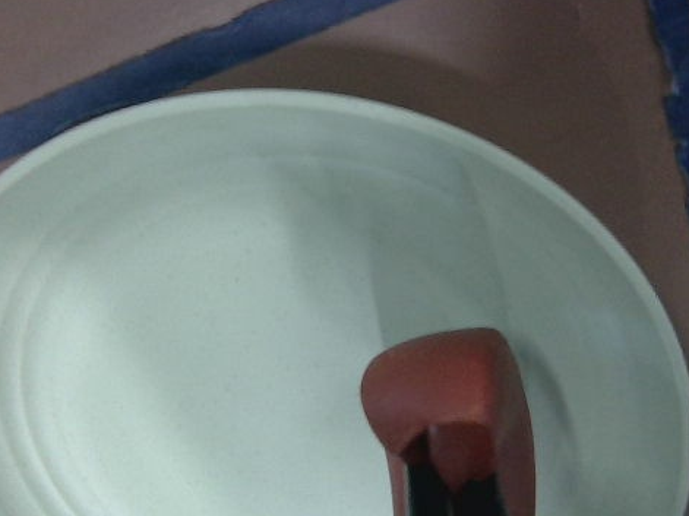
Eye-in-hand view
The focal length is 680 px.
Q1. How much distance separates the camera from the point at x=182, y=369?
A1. 188 mm

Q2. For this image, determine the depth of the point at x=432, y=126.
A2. 133 mm

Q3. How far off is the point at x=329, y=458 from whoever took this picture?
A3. 196 mm

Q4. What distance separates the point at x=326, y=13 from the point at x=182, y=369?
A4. 100 mm

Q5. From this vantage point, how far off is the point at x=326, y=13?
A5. 152 mm

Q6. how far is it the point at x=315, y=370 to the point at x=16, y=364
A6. 79 mm

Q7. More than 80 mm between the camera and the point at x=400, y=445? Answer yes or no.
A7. yes

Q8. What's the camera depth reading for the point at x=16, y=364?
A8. 186 mm

